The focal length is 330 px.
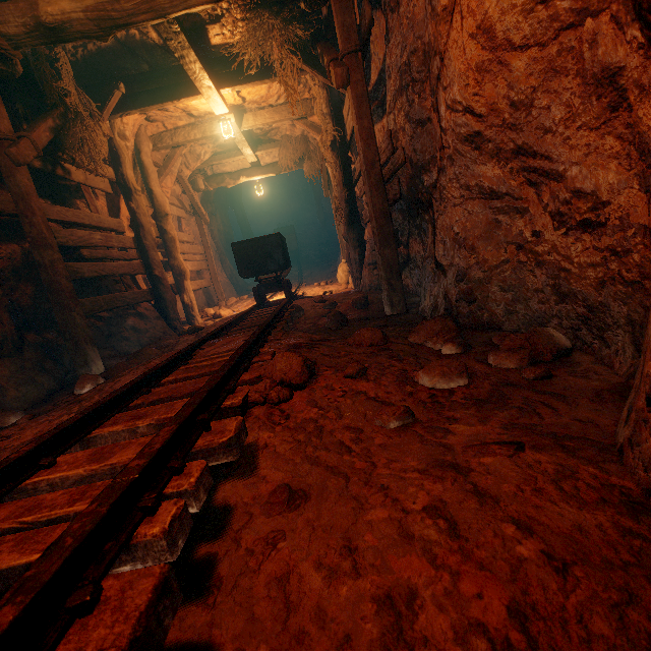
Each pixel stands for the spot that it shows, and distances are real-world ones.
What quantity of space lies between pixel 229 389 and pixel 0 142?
449cm

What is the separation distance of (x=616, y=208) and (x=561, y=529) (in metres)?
1.53

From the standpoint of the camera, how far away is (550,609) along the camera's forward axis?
0.68 m

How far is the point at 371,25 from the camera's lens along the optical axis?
11.3 ft

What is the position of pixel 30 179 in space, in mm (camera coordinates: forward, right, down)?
(3980, -3614, -1785)

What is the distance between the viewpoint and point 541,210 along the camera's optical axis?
216cm

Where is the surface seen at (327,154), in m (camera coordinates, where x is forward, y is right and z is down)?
(6.27, 0.03, -3.30)

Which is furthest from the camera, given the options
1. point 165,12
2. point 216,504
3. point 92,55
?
point 92,55

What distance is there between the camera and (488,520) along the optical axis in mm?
887

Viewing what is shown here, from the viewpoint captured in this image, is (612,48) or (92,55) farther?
(92,55)

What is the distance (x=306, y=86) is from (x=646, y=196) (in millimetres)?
7636

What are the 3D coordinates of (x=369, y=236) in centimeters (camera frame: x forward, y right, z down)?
(609, 83, -167)

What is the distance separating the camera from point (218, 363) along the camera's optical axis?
2689 millimetres

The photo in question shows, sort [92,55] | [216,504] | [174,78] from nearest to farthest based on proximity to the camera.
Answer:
[216,504] < [92,55] < [174,78]

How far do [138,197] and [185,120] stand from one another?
260cm

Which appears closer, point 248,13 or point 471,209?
point 471,209

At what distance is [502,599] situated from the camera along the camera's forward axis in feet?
2.32

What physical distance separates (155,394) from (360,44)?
161 inches

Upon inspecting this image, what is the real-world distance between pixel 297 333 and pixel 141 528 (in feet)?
8.66

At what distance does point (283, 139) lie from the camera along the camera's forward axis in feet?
29.8

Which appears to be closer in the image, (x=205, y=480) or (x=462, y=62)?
(x=205, y=480)

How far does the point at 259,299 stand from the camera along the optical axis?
721cm

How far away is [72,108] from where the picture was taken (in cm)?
481
